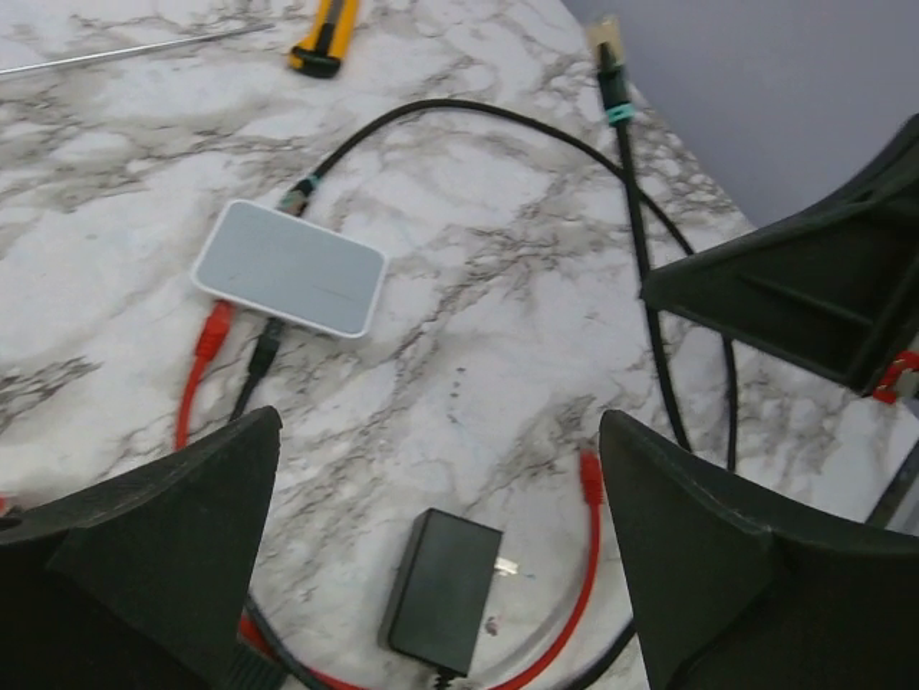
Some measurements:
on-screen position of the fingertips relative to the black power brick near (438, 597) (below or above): above
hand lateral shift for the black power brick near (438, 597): left: 0.6 cm
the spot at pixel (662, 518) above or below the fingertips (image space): below
